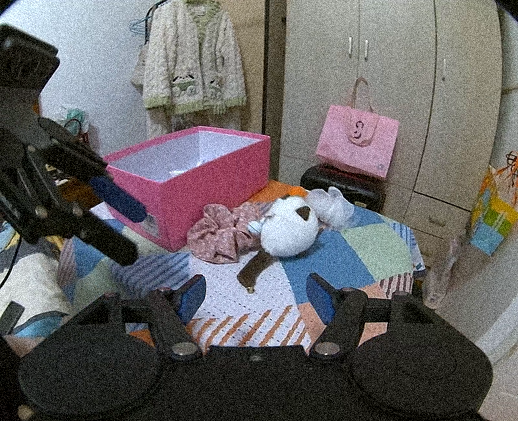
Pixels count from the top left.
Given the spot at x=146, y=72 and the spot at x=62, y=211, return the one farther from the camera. The spot at x=146, y=72.
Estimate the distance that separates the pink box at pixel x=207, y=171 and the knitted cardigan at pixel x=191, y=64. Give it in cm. Approx. 92.6cm.
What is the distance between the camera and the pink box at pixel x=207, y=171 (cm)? Approx. 33.7cm.
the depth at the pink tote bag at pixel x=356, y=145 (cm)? Approx. 88.2cm.
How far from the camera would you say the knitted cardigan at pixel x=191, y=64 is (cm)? Approx. 92.5cm.
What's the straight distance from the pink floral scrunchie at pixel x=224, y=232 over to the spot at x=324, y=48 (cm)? Approx. 102.3cm.
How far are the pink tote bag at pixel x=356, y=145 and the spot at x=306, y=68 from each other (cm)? Approx. 44.5cm.
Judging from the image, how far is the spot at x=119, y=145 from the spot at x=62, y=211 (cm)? Approx. 165.3cm.
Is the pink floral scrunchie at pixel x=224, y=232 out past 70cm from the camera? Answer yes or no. No.
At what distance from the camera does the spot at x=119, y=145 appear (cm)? Approx. 142.0cm.
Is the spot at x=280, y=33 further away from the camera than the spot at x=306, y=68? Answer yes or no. Yes.
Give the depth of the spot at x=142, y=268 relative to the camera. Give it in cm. Approx. 29.8cm.
